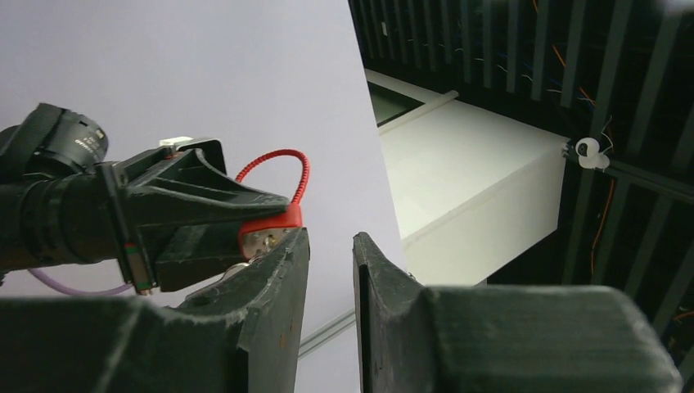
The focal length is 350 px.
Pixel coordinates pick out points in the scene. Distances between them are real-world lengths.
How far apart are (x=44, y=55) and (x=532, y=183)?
5.566 ft

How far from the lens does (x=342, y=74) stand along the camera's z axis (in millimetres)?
662

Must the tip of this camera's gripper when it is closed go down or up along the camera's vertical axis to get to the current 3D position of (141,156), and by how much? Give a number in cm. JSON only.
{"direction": "up", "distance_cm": 4.3}

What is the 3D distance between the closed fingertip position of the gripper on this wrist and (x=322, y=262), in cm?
72.0

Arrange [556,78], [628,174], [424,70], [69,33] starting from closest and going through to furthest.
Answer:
[69,33], [628,174], [556,78], [424,70]

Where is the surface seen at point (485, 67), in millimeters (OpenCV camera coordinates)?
(752, -671, 1846)

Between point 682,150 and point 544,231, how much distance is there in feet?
2.154

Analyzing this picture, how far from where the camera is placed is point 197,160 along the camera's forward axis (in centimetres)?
24.0

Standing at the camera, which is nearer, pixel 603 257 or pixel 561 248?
pixel 603 257

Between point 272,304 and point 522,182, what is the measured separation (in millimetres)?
1678

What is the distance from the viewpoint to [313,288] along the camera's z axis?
877mm

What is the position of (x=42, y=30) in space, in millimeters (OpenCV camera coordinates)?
(-385, -209, 445)

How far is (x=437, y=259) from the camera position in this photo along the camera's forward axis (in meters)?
1.502

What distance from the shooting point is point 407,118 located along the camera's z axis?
2.005 metres

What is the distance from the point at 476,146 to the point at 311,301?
1.171 m

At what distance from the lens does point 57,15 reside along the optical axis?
0.446 m

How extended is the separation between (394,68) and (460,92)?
0.740 meters

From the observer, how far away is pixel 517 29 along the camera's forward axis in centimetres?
163.1

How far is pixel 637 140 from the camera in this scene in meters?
1.432

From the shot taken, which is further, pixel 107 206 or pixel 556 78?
pixel 556 78

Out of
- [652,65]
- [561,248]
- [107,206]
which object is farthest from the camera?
[561,248]

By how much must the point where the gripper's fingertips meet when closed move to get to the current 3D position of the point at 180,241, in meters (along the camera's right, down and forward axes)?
(-0.088, 0.009, 0.052)

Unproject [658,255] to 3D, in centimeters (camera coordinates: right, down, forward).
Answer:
(147.5, 28.7, 162.8)

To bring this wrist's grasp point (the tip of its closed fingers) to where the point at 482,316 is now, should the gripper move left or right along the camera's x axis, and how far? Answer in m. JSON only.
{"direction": "right", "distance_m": 0.019}

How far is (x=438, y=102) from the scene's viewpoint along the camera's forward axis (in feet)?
6.724

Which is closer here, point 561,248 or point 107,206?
point 107,206

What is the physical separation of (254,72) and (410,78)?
6.772ft
